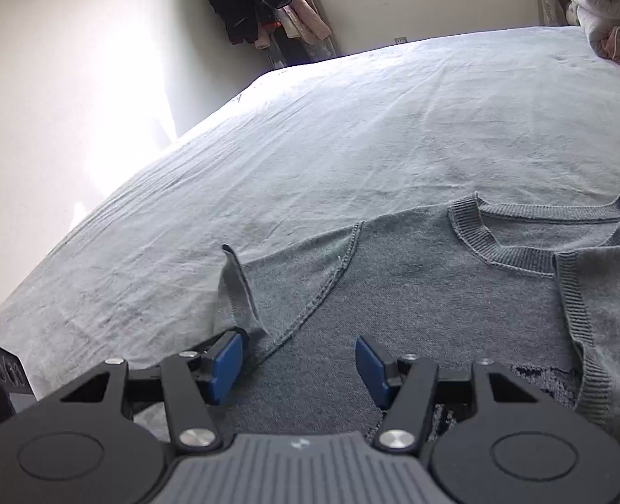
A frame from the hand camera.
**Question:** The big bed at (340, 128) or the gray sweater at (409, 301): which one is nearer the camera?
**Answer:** The gray sweater.

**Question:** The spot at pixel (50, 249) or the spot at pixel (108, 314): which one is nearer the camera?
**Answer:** The spot at pixel (108, 314).

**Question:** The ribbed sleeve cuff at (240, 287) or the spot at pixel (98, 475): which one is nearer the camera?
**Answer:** The spot at pixel (98, 475).

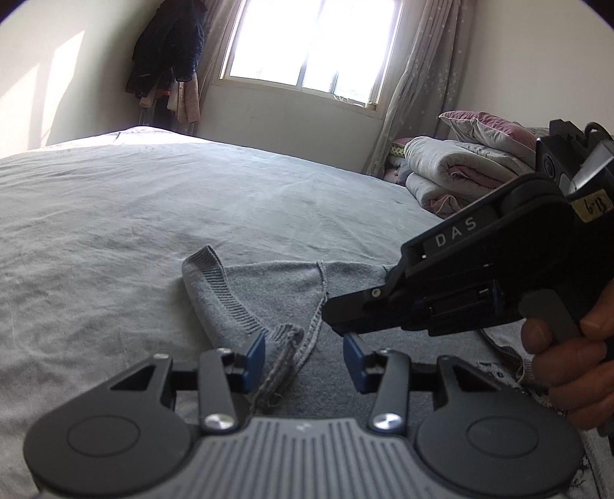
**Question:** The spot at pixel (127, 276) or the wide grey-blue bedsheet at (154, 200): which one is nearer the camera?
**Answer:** The spot at pixel (127, 276).

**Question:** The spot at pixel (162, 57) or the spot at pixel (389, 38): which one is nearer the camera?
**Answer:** The spot at pixel (162, 57).

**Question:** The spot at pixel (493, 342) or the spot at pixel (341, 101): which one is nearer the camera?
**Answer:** The spot at pixel (493, 342).

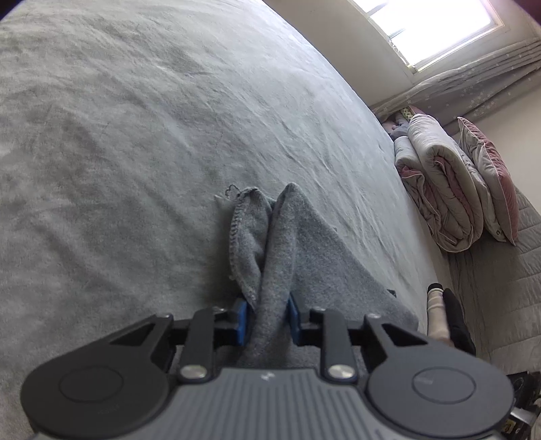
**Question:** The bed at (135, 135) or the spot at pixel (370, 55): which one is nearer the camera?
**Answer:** The bed at (135, 135).

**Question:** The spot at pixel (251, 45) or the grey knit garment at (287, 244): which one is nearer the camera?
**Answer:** The grey knit garment at (287, 244).

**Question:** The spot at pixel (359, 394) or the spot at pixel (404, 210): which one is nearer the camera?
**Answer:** The spot at pixel (359, 394).

